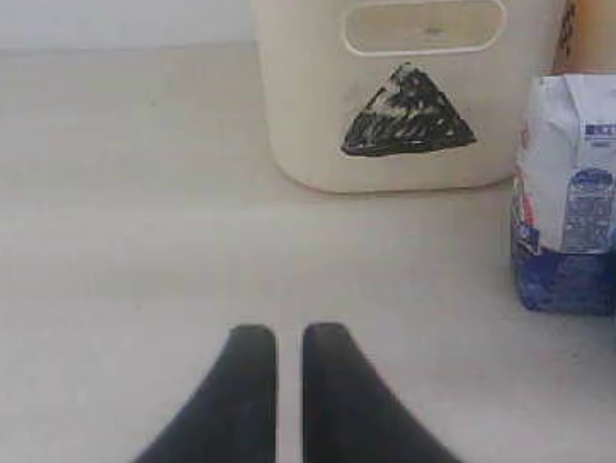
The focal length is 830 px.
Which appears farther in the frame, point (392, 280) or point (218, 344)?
point (392, 280)

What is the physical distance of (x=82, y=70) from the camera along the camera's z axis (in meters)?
0.65

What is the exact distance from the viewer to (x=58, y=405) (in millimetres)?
362

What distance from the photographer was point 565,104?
342mm

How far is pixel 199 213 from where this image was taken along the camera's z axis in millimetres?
479

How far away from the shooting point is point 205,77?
63.2 cm

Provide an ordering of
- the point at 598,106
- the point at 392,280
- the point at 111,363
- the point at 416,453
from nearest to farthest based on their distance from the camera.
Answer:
1. the point at 416,453
2. the point at 598,106
3. the point at 111,363
4. the point at 392,280

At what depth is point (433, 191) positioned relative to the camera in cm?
49.1

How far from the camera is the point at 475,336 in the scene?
390mm

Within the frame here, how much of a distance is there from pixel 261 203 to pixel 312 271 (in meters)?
0.07

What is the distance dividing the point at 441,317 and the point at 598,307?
0.231 feet

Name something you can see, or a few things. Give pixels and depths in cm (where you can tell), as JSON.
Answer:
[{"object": "white carton", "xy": [579, 184], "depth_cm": 34.4}, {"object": "triangle bin", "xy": [405, 7]}]

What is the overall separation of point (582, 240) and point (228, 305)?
0.17 metres

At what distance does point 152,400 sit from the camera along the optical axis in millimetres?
363

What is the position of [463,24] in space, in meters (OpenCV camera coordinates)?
(0.090, -0.119, 0.480)

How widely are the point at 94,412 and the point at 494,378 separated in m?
0.17

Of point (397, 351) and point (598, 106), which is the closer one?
point (598, 106)

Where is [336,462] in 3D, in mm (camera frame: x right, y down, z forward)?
(3, 22, 81)
